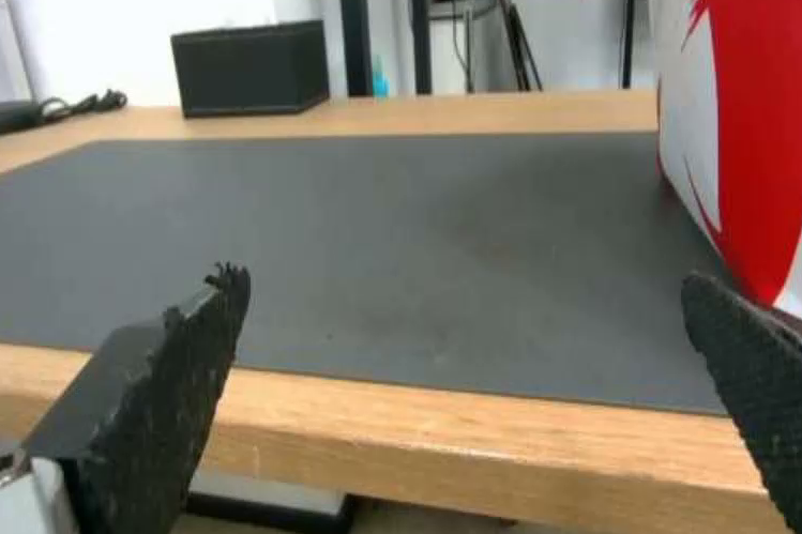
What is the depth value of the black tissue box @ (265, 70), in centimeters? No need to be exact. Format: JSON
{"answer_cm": 77}

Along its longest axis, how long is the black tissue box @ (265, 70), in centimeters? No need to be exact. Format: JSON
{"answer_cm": 23}

